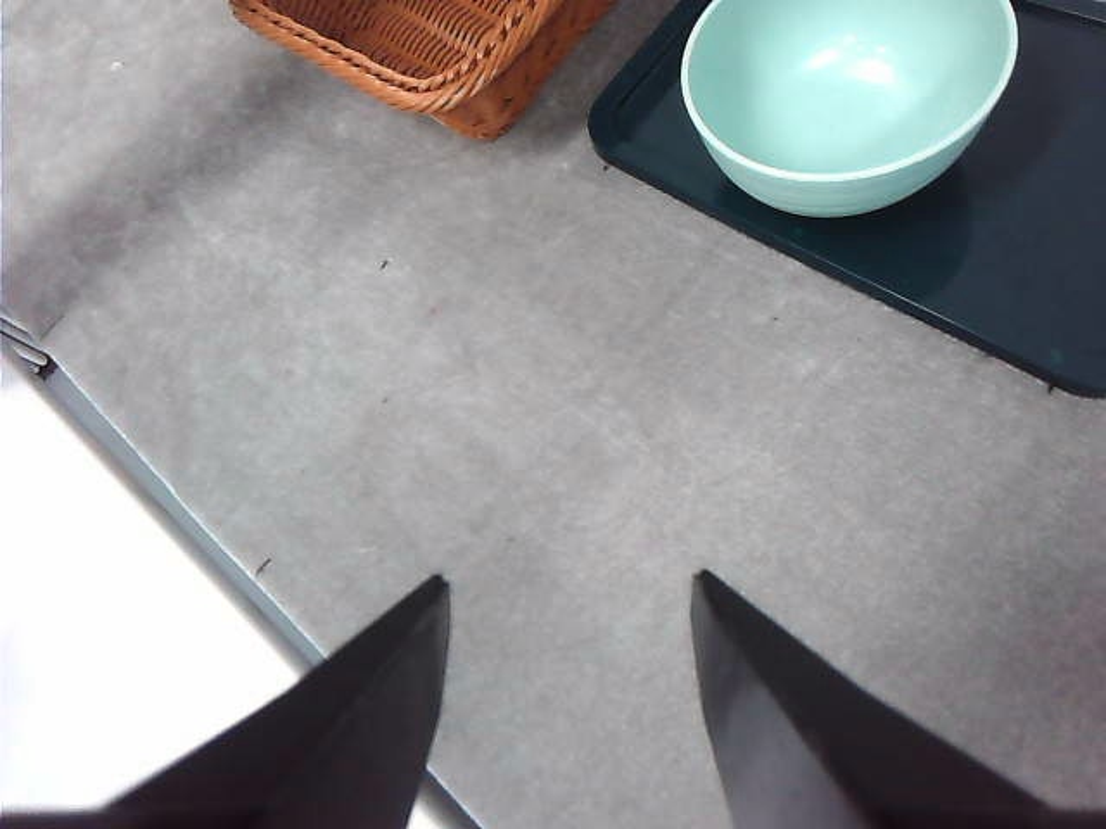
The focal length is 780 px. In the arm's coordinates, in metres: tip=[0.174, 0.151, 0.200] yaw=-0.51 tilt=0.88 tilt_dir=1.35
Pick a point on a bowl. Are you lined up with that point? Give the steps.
Bowl: at (847, 95)
Spot straight below the gripper: (727, 712)
Offset right in the image ≈ 0.075 m
Offset up in the image ≈ 0.256 m
Image right, in the arm's axes = (cos(yaw), sin(yaw)) = (cos(-0.51), sin(-0.51)) = (0.873, -0.488)
Image up, in the arm's axes = (-sin(yaw), cos(yaw)) = (0.488, 0.873)
Move = offset right × image right + offset up × image up = 0.075 × (0.873, -0.488) + 0.256 × (0.488, 0.873) = (0.190, 0.187) m
Target = tip + move = (0.174, 0.151) + (0.190, 0.187) = (0.364, 0.338) m
Length of the move = √(0.190² + 0.187²) = 0.267 m
Lined up (within 0.02 m)? 0.267 ≥ 0.02, so no
